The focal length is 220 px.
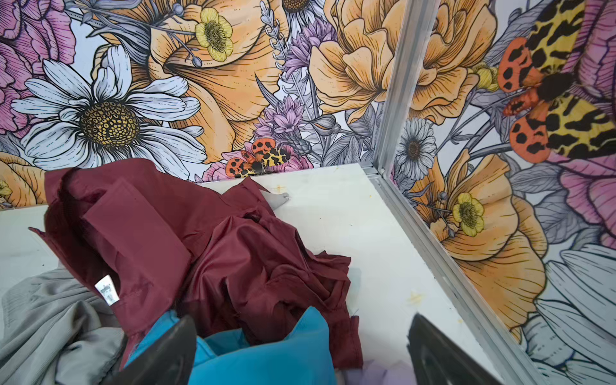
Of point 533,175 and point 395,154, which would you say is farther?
point 395,154

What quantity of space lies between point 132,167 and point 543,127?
0.457 m

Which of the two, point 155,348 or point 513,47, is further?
point 513,47

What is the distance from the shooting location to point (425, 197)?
0.439 meters

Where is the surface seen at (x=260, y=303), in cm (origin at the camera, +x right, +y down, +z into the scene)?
(-4.1, 9.3, 21.4)

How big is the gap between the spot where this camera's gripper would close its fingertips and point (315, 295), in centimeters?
16.7

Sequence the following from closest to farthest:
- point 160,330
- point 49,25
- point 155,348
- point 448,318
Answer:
point 155,348
point 160,330
point 448,318
point 49,25

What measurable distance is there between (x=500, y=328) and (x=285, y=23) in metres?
0.548

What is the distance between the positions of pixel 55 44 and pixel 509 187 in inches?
26.60

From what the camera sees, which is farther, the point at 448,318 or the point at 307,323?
the point at 448,318

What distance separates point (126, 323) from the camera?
0.198 metres

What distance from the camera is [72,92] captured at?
366mm

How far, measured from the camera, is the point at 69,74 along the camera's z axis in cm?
35.1

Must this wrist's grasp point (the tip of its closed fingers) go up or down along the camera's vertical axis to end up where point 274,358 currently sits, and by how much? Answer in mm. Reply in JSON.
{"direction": "down", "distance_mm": 45}

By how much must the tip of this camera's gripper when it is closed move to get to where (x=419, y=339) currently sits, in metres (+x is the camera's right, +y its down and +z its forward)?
(0.044, -0.004, -0.015)

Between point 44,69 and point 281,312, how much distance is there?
507 millimetres

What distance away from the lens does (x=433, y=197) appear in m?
0.416

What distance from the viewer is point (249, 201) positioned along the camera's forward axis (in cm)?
39.6

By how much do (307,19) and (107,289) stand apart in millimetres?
444

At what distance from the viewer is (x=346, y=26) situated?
0.377m

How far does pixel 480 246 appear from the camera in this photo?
1.089 ft

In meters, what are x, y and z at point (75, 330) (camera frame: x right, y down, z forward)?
(-0.225, 0.117, 0.213)

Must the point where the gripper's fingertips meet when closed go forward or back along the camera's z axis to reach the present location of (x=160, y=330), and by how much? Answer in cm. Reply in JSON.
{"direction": "forward", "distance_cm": 7.6}

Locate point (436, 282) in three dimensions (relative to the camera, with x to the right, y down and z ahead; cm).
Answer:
(19.0, 10.4, 30.6)

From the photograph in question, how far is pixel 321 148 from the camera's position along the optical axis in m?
0.519

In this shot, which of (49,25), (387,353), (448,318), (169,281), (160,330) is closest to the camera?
(160,330)

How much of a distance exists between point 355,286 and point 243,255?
0.555 feet
